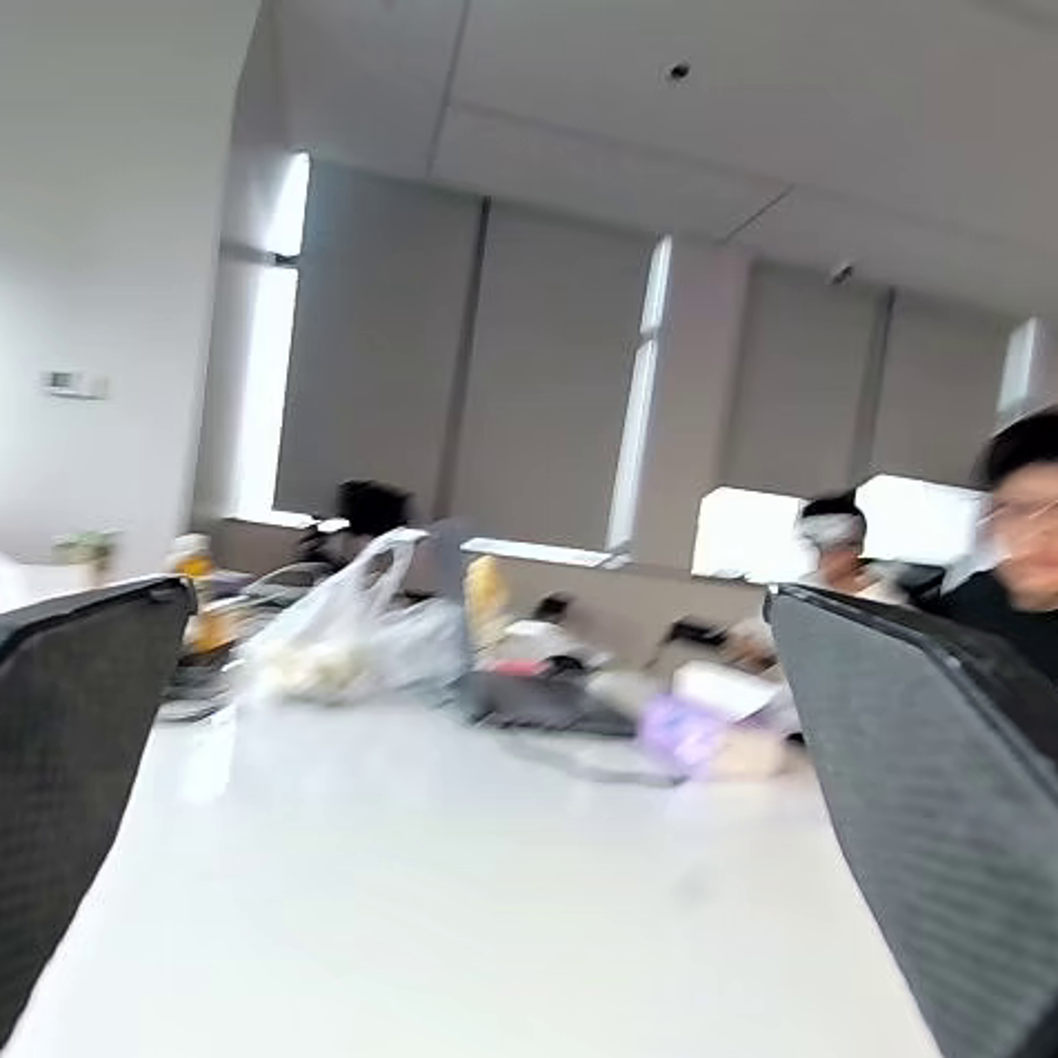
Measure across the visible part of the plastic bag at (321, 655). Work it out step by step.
Real size ≈ 23.9 cm
Edge pixels: (260, 686), (433, 600)
Size in pixels = √((433 − 260)² + (686 − 600)²) = 193 px
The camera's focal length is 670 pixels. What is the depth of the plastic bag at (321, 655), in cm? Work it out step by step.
Distance from the camera = focal length × real size ÷ size in pixels = 670 × 23.9 ÷ 193 = 83.0 cm
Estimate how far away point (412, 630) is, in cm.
87.2
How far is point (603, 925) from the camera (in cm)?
39.8
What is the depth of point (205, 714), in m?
0.72
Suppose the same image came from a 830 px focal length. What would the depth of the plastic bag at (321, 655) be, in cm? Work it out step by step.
Distance from the camera = focal length × real size ÷ size in pixels = 830 × 23.9 ÷ 193 = 102.8 cm
